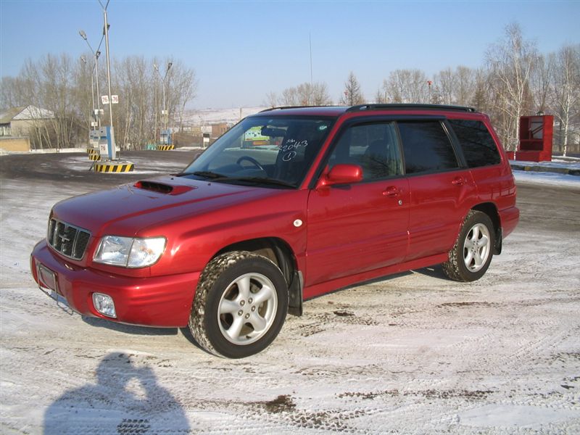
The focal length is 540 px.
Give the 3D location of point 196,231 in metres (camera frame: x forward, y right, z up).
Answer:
(3.55, -0.62, -0.09)

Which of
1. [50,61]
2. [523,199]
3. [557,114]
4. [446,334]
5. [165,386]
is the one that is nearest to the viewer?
[165,386]

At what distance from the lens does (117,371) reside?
11.9 feet

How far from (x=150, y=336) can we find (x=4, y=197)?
10445 millimetres

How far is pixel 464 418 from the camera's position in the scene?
9.95 ft

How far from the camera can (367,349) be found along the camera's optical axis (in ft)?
13.2

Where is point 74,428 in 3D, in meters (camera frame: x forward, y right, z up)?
(2.94, -1.19, -1.16)

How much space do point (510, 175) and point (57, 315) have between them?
4994 millimetres

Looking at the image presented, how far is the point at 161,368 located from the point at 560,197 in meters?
12.5

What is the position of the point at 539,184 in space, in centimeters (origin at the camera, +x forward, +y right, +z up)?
(1664, 774, 103)

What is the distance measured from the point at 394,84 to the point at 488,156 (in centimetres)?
7496

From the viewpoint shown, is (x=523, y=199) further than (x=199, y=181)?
Yes

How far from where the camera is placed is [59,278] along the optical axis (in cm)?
377

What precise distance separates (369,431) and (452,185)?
304cm

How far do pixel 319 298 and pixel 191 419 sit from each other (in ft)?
7.89

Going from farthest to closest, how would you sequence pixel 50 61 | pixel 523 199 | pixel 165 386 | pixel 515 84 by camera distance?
1. pixel 50 61
2. pixel 515 84
3. pixel 523 199
4. pixel 165 386

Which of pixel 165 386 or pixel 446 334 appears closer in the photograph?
pixel 165 386

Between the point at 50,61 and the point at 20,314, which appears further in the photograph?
the point at 50,61

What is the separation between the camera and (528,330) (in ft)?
14.5

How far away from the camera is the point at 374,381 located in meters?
3.50

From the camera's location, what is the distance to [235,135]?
5.23 meters

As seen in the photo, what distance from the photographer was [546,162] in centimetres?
2462

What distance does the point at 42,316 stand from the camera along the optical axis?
15.3 ft
